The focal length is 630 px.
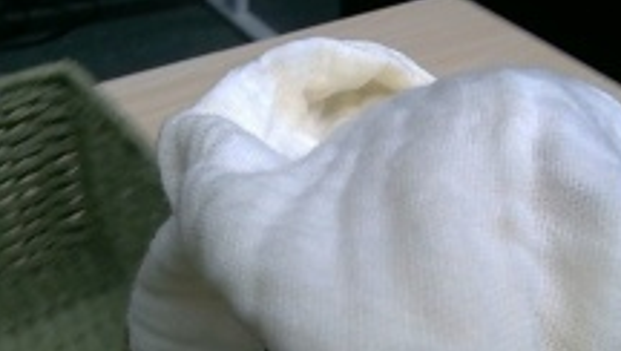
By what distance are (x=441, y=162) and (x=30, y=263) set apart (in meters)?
0.323

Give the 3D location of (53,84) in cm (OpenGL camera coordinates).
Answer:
(-11.6, 4.0, -30.9)

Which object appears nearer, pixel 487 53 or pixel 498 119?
pixel 498 119

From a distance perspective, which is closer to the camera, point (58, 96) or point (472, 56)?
point (58, 96)

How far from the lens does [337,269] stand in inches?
2.96

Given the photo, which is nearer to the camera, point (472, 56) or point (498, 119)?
point (498, 119)

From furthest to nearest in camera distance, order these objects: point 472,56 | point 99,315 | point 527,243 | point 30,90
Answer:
1. point 472,56
2. point 99,315
3. point 30,90
4. point 527,243

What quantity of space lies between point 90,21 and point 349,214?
2.037 meters

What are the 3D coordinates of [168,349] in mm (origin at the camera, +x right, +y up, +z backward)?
(-27, -33, -119)

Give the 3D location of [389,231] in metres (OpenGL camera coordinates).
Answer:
(0.010, -0.007, -0.076)

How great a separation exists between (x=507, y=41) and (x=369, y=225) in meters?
0.620

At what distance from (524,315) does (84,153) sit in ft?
0.956

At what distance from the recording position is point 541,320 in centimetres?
6.8

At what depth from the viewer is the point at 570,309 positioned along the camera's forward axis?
0.223 ft

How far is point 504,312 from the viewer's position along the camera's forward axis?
0.067 meters

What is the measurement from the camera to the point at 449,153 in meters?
0.079

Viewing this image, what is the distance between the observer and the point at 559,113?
0.258ft

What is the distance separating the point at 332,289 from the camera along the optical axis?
0.241ft

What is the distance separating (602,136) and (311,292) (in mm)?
42

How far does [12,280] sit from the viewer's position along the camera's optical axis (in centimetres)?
35.0

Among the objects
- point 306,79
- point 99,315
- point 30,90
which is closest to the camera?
point 306,79

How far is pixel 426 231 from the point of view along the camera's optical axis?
0.073 metres
